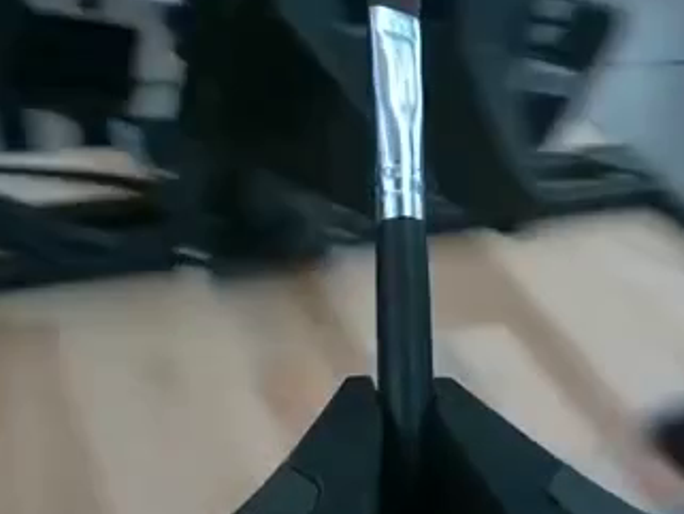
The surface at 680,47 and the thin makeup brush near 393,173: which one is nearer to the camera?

thin makeup brush near 393,173

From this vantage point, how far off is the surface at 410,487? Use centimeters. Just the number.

8.8

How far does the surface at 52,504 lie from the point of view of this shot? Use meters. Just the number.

0.319

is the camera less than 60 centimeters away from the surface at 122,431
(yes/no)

yes

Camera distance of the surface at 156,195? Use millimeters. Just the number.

509

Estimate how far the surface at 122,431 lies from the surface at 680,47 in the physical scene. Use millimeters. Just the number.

4079

